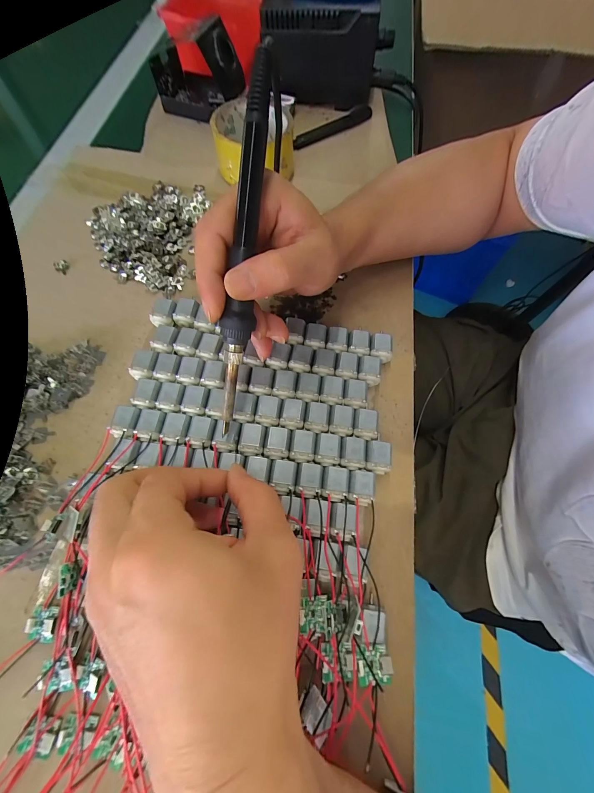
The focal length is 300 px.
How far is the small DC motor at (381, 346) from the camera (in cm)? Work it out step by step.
Edge pixels: (383, 333), (383, 363)
Physical size: about 2.6 cm
Size in pixels = 363 - 333 = 30 px
Depth = focal length * physical size / size in pixels = 300 * 2.6 / 30 = 26.0 cm
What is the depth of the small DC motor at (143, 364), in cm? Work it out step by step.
Edge pixels: (143, 349), (143, 378)
Physical size: about 2.4 cm
Size in pixels = 378 - 349 = 29 px
Depth = focal length * physical size / size in pixels = 300 * 2.4 / 29 = 24.8 cm
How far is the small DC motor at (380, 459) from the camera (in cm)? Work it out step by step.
Edge pixels: (378, 440), (378, 473)
Physical size: about 2.6 cm
Size in pixels = 473 - 440 = 33 px
Depth = focal length * physical size / size in pixels = 300 * 2.6 / 33 = 23.6 cm
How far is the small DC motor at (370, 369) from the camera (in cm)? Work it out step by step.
Edge pixels: (370, 355), (370, 386)
Physical size: about 2.6 cm
Size in pixels = 386 - 355 = 31 px
Depth = focal length * physical size / size in pixels = 300 * 2.6 / 31 = 25.2 cm
